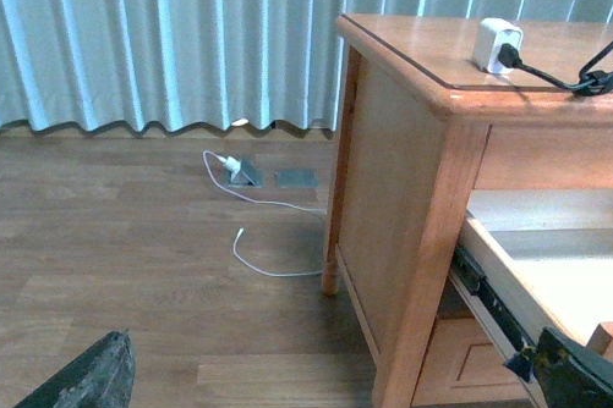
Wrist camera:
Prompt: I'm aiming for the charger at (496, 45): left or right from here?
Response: right

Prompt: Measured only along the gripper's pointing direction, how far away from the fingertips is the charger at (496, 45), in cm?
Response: 36.0

